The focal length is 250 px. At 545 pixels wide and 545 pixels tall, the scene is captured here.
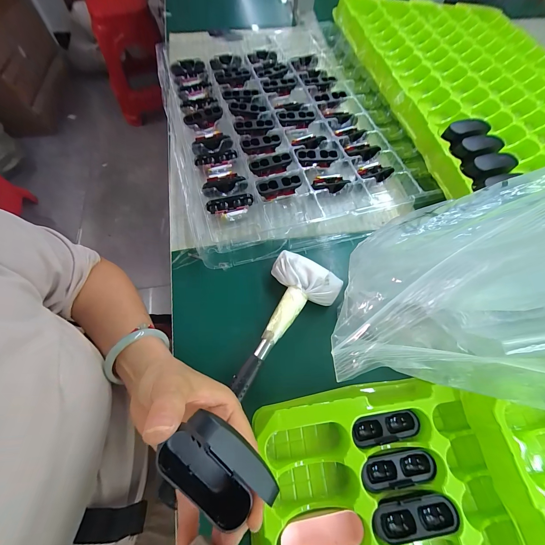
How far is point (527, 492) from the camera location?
7.36 inches

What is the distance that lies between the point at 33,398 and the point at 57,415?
29 mm

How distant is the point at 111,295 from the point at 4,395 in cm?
16.7

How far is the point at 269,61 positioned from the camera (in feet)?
1.550

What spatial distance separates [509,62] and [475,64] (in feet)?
0.262

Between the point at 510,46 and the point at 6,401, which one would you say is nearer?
the point at 6,401

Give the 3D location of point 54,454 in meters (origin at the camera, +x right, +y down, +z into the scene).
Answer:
(-0.161, 0.135, 0.188)

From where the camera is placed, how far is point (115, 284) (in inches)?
12.42

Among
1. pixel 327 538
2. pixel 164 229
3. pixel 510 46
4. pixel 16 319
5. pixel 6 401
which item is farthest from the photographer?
pixel 164 229

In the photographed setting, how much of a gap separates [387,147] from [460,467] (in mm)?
387

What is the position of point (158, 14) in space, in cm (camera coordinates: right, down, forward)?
(-67.7, -152.5, 150.6)

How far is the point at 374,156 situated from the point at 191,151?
0.875 ft

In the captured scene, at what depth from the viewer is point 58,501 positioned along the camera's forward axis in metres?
0.193

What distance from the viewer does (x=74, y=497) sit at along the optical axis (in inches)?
8.29

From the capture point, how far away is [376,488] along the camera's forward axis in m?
0.217

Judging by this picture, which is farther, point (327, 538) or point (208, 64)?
point (208, 64)

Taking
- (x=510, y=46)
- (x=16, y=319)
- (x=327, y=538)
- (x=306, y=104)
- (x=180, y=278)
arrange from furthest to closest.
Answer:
(x=510, y=46)
(x=306, y=104)
(x=180, y=278)
(x=327, y=538)
(x=16, y=319)

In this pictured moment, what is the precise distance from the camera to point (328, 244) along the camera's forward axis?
1.074 feet

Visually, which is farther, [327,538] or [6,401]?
[327,538]

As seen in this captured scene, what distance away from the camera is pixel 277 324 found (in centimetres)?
26.3

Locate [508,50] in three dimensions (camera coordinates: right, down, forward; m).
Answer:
(0.470, -0.442, 0.506)

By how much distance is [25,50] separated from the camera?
1.269 meters

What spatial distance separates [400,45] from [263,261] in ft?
1.545
